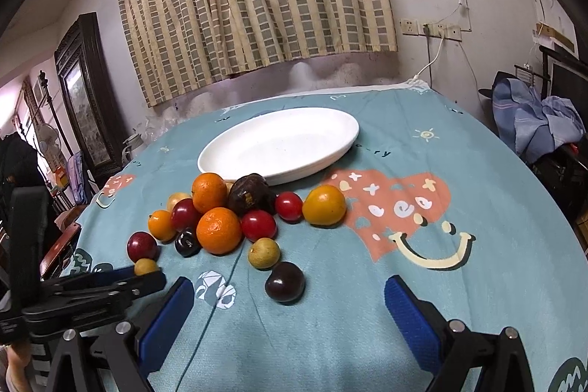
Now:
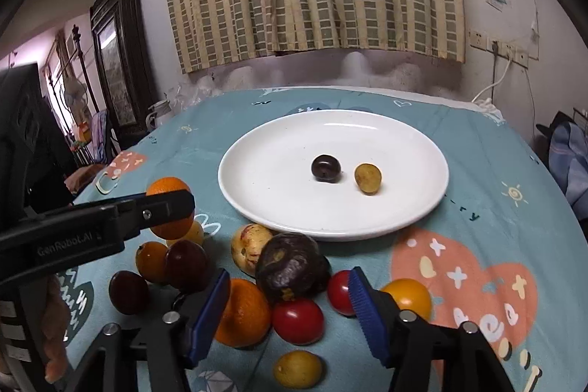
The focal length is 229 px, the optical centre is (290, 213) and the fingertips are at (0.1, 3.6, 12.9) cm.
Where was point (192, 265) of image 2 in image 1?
[191, 216]
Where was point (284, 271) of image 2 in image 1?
[244, 187]
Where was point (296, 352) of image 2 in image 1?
[259, 239]
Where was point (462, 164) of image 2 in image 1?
[379, 127]
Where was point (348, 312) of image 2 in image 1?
[291, 217]
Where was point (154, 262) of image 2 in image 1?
[162, 223]
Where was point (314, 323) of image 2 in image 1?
[269, 224]
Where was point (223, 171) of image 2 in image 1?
[201, 163]
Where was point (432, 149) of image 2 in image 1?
[347, 118]
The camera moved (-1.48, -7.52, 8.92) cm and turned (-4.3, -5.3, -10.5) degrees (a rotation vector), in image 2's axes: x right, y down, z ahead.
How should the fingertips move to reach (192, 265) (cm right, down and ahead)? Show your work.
Match in image 1: (191, 216)
Lens distortion: too large to triangulate
Depth ≈ 15.6 cm
Right of the camera ≈ -7.3 cm
Down from the camera ≈ 3.9 cm
Offset = (right, down, depth) - fingertips = (-7.3, 3.9, 15.6) - (0.1, 3.6, 12.9) = (-7.4, 0.3, 2.7) cm
Between the fingers? no
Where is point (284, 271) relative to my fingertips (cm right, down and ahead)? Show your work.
Match in image 1: (244, 187)
Lens distortion: small
Without the rotation = (244, 187) rotated by (4.3, 5.3, 10.5) degrees = (272, 164)
Parallax in y = 164 - 271 = -107 px
Pixels from centre = 164 - 213 = -49 px
Depth = (focal length · move down - pixels from centre · move ahead) / parallax = (229 · (-7.52) - (-49) · 8.92) / (-107) = (-1722.08 - (-437.08)) / (-107) = -1285 / (-107) = 12.0 cm
Right of the camera = (x - centre x) · depth / focal length = (284 - 290) · 12.0 / 229 = -0.3 cm
Down from the camera = (y - centre y) · depth / focal length = (271 - 213) · 12.0 / 229 = 3.0 cm
Offset = (right, down, depth) - fingertips = (-0.3, 3.0, 12.0) - (0.1, 3.6, 12.9) = (-0.4, -0.6, -0.9) cm
Between the fingers? yes
